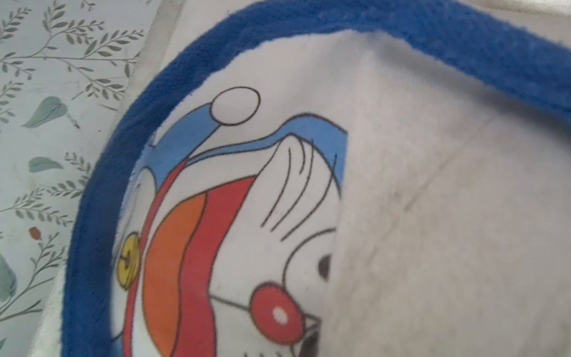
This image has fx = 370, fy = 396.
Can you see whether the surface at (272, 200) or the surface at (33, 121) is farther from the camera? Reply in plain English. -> Out of the surface at (272, 200) and the surface at (33, 121), the one further from the camera is the surface at (33, 121).
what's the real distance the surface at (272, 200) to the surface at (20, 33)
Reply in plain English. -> The distance from the surface at (272, 200) to the surface at (20, 33) is 11.8 inches.
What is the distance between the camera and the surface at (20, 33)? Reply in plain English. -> The depth of the surface at (20, 33) is 12.5 inches.
